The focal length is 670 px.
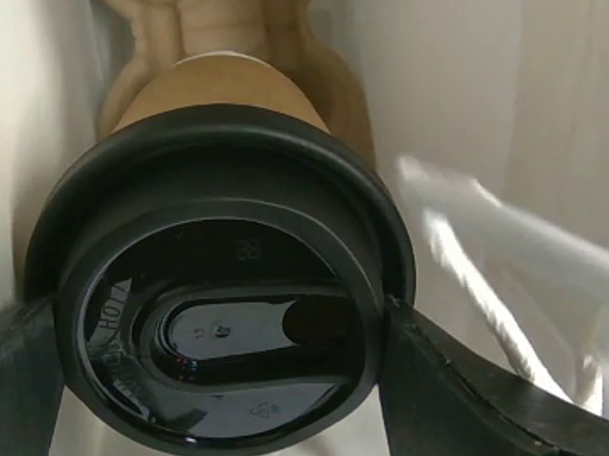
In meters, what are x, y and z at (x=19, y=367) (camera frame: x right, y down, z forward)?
(-0.051, 0.025, 0.114)

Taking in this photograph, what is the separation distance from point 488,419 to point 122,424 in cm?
9.1

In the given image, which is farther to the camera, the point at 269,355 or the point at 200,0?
the point at 200,0

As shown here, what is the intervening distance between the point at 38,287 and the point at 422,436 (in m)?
0.083

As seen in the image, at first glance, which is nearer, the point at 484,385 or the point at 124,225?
the point at 484,385

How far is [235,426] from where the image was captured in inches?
5.93

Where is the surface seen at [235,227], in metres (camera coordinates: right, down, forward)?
(-0.014, 0.000, 0.129)

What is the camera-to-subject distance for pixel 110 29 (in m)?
0.219

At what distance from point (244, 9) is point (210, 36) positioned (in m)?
0.014

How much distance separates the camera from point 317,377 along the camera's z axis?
0.145 meters

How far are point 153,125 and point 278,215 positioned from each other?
0.100 ft

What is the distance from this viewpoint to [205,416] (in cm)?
14.8

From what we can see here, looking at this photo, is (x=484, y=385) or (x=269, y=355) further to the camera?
(x=269, y=355)

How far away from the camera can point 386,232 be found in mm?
142

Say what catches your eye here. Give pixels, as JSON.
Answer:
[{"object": "string handle", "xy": [535, 259]}]

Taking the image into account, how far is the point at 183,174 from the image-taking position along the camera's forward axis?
0.412 feet

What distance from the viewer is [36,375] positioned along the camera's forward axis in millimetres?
123

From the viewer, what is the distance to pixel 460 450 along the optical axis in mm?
92
